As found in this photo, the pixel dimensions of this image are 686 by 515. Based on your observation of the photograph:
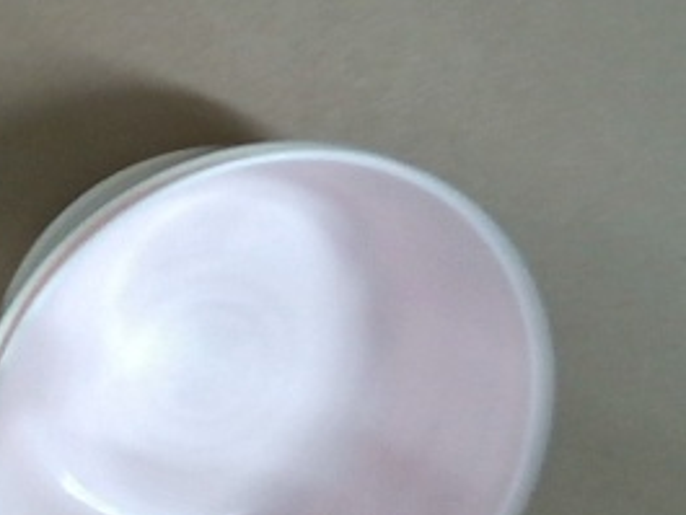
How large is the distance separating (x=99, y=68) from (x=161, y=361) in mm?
64

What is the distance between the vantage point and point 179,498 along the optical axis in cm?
22.4

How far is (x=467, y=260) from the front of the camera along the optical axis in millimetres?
230

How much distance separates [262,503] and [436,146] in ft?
0.309

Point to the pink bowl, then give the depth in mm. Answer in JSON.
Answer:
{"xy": [260, 425], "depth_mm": 234}

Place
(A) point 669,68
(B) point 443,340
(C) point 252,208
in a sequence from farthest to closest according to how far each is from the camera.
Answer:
(A) point 669,68, (B) point 443,340, (C) point 252,208

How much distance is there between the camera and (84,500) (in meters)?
0.209

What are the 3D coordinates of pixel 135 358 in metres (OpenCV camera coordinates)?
(-0.045, 0.022, 0.213)

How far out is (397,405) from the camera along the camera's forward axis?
0.241 m

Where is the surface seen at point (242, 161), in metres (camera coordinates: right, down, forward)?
(-0.019, -0.018, 0.184)

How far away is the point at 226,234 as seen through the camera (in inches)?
8.42

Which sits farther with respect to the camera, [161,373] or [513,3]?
[513,3]

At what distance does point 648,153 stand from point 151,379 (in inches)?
5.68

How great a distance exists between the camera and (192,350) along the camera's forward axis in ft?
0.721

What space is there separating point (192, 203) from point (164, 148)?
0.060 feet

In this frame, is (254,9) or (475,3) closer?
(254,9)

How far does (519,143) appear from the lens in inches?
10.15

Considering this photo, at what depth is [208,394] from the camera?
22.5 centimetres
